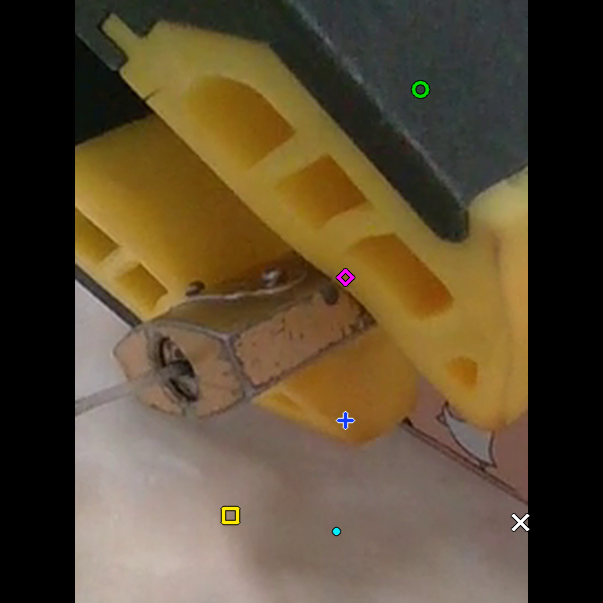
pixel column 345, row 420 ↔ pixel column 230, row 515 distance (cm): 3
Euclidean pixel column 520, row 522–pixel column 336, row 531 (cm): 4
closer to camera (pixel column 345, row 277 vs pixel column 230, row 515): pixel column 345, row 277
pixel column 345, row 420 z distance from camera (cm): 13
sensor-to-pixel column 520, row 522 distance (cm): 15
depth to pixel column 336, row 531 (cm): 14
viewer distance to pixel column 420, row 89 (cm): 8
